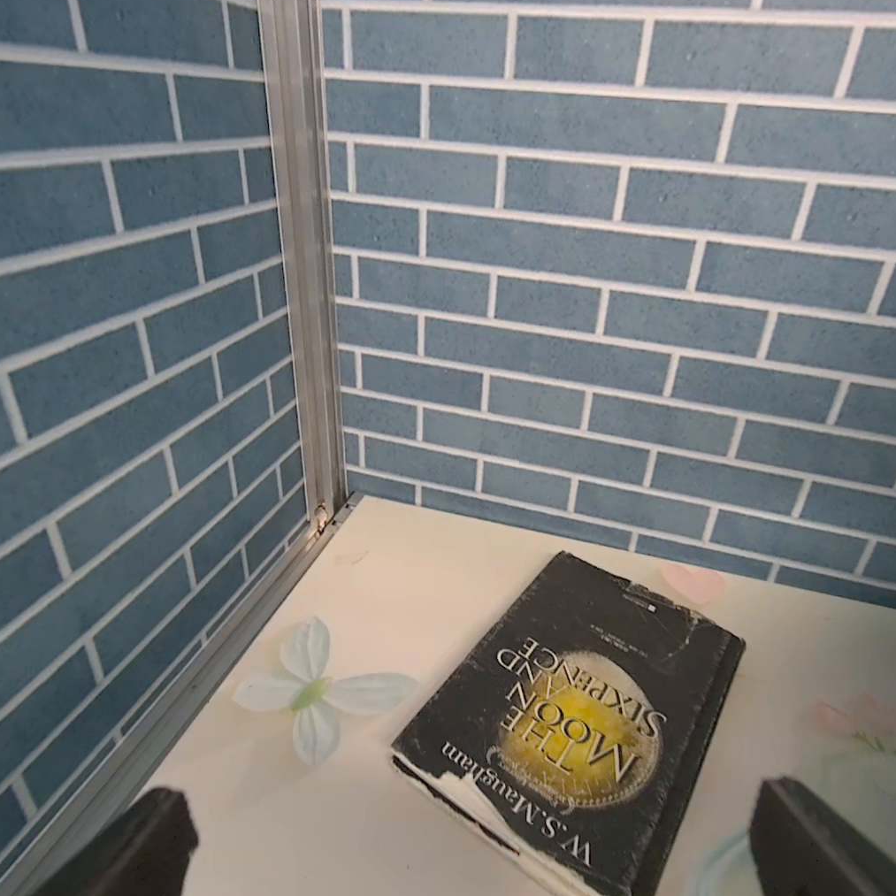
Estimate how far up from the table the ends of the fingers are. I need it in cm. The drop is 23.5 cm.
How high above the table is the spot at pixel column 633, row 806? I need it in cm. It's 1.8 cm up.
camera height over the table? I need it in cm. It's 32.4 cm up.
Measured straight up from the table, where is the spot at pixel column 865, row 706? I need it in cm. It's 0.0 cm up.
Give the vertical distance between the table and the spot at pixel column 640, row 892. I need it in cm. It's 1.6 cm up.
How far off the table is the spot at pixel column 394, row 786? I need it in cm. It's 0.0 cm up.
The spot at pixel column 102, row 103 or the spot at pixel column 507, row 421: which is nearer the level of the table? It's the spot at pixel column 507, row 421.
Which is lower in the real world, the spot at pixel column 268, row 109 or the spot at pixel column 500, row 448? The spot at pixel column 500, row 448 is lower.
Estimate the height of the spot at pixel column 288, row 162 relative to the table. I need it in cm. Its height is 28.8 cm.
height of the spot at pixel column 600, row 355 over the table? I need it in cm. Its height is 16.6 cm.
